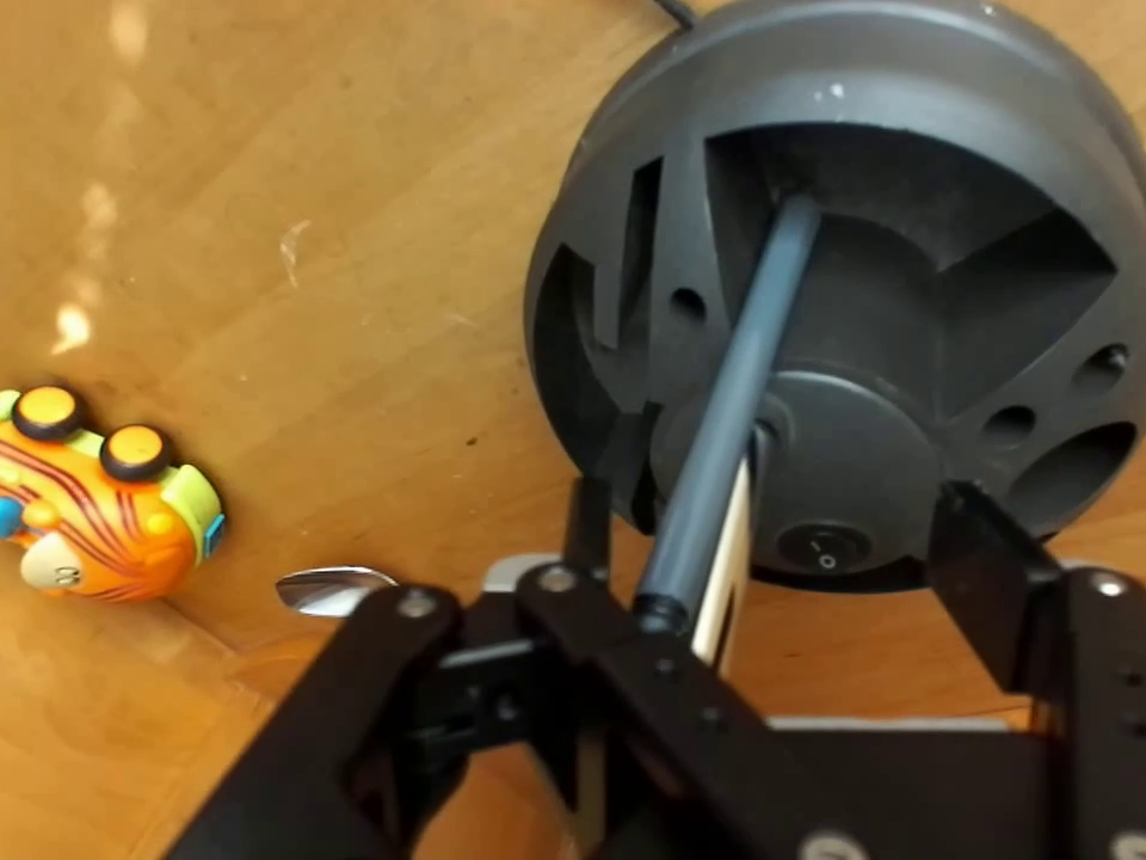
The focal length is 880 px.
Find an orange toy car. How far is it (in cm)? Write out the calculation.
Position in the image: (78, 514)
Opposite edges: (30, 584), (108, 432)
Size in the image = √((108 - 30)² + (584 - 432)²) = 171 px
Physical size ≈ 7.7 cm
Distance = focal length · physical size / size in the image = 880 · 7.7 / 171 = 39.6 cm
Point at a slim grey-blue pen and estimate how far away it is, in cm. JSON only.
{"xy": [734, 400], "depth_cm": 16.8}
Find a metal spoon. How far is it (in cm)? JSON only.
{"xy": [331, 589], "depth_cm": 45.1}
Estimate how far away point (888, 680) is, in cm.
39.6
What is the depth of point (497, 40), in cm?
24.7
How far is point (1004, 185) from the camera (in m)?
0.200
